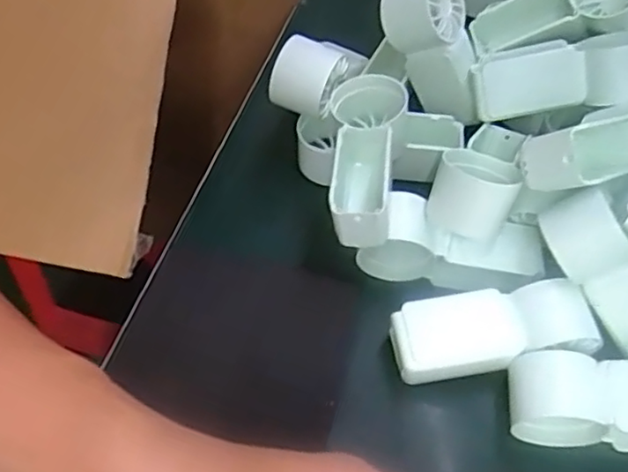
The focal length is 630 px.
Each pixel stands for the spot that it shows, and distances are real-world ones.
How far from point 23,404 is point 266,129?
19.7 centimetres

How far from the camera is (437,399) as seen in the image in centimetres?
31.8

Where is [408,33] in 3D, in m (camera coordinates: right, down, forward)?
(0.054, -0.116, 0.358)

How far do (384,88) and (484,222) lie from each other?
3.71 inches

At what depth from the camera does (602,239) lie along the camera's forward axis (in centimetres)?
28.6

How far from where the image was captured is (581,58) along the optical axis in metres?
0.338

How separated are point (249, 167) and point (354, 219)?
103 mm

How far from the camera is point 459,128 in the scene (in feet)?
1.203

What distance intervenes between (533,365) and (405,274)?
83mm

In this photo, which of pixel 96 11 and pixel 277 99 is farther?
pixel 277 99

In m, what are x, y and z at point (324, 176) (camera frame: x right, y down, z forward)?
(0.006, -0.035, 0.373)

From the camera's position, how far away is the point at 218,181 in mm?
371

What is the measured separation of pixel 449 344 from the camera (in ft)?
1.029

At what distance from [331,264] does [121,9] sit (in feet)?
0.567

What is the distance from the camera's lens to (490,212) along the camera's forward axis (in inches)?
11.87

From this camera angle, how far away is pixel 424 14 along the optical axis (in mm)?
343

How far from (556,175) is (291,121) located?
0.149 meters

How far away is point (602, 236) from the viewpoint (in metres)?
0.285

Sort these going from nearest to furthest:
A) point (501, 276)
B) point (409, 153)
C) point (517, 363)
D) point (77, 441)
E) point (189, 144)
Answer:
1. point (77, 441)
2. point (517, 363)
3. point (501, 276)
4. point (409, 153)
5. point (189, 144)

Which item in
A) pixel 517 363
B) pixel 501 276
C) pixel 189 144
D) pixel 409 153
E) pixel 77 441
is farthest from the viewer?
pixel 189 144

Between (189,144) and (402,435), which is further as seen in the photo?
(189,144)

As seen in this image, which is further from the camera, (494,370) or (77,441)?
(494,370)

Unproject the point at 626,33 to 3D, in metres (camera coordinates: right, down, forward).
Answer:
(0.173, -0.112, 0.350)
